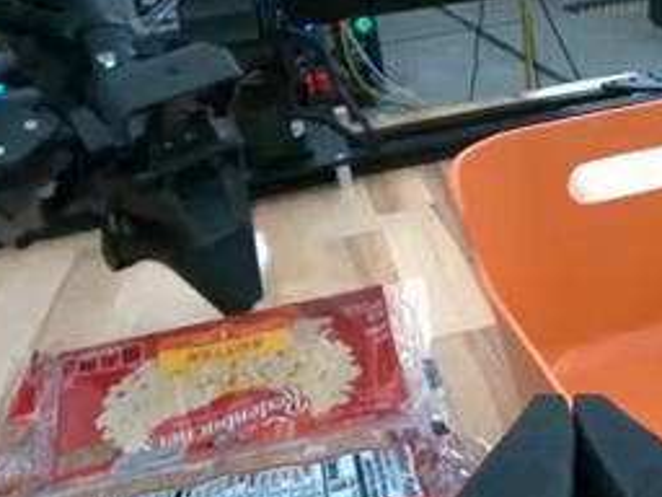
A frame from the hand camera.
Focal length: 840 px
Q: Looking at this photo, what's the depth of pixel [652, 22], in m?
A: 3.805
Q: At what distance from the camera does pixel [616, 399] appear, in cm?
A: 37.2
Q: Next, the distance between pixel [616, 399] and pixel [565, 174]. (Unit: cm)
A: 10.9
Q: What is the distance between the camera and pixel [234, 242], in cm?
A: 42.2
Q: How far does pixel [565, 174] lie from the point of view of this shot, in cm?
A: 38.9
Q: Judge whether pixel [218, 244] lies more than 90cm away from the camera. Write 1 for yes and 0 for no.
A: 0
